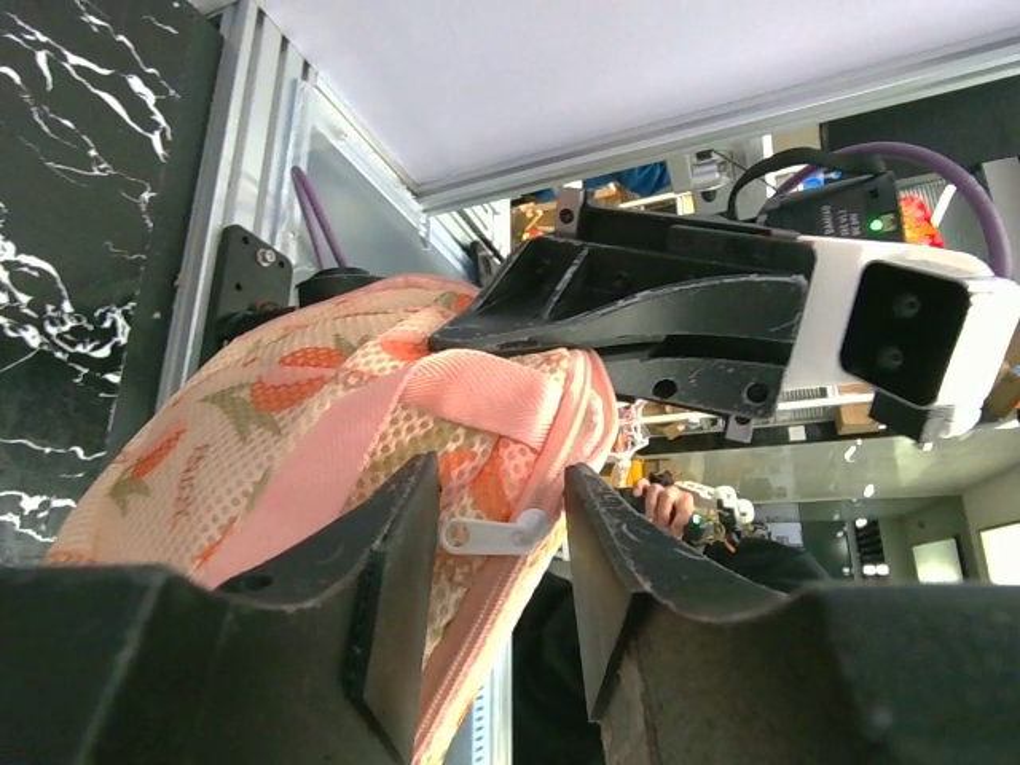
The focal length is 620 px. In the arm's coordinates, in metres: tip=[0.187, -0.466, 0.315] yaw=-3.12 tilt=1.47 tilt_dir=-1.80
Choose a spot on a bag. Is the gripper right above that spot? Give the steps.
Bag: pixel (289, 431)
Going straight down, the gripper lands at: (504, 468)
Gap right in the image ≈ -0.021 m
Gap up in the image ≈ 0.009 m
Image right, in the arm's axes = (cos(yaw), sin(yaw)) = (cos(-3.12), sin(-3.12)) = (-1.000, -0.022)
Image up, in the arm's axes = (-sin(yaw), cos(yaw)) = (0.022, -1.000)
Move = gap right × image right + gap up × image up = -0.021 × (-1.000, -0.022) + 0.009 × (0.022, -1.000) = (0.021, -0.009) m
New position = tip + move = (0.187, -0.466) + (0.021, -0.009) = (0.208, -0.475) m
Length of the move = √(0.021² + (-0.009)²) = 0.023 m
Lined up (within 0.02 m)? 0.023 ≥ 0.02, so no
